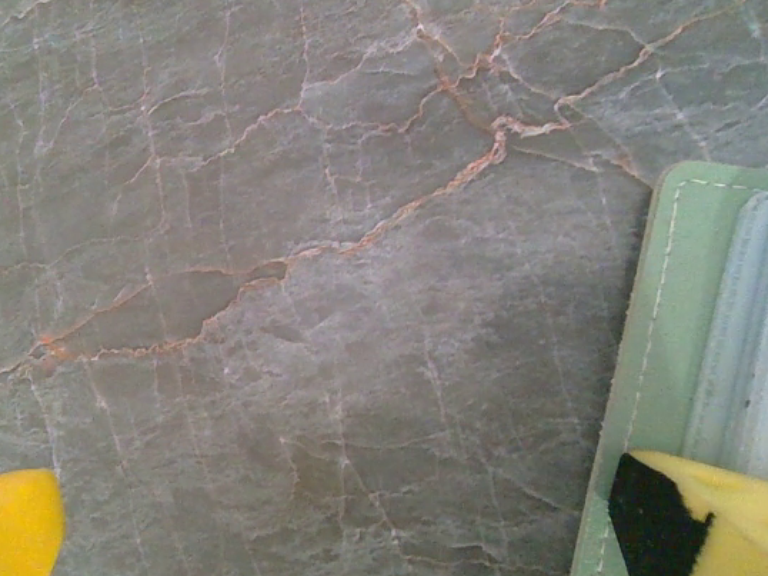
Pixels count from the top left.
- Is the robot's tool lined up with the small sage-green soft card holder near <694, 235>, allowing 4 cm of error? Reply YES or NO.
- NO
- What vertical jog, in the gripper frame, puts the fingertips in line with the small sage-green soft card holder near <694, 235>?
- It's 3.5 cm up.
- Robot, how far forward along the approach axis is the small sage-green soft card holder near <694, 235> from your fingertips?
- 2.5 cm in the pointing direction.
